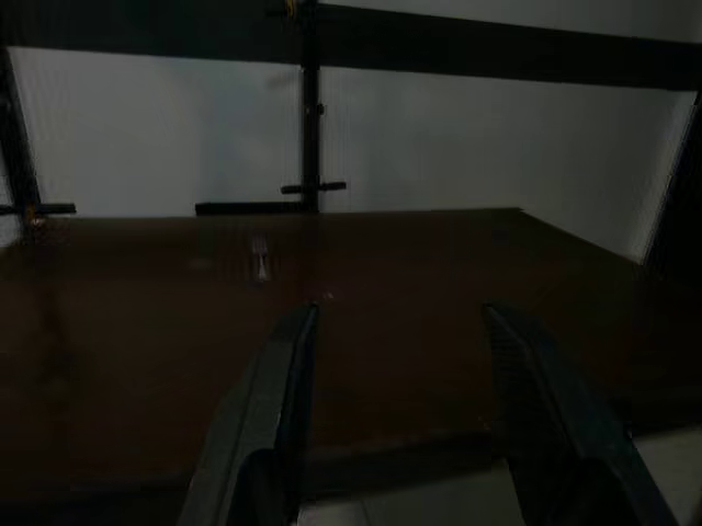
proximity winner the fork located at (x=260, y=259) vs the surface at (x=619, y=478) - The surface at (x=619, y=478)
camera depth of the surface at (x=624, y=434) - 7.1 centimeters
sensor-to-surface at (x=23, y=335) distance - 42.9 centimeters
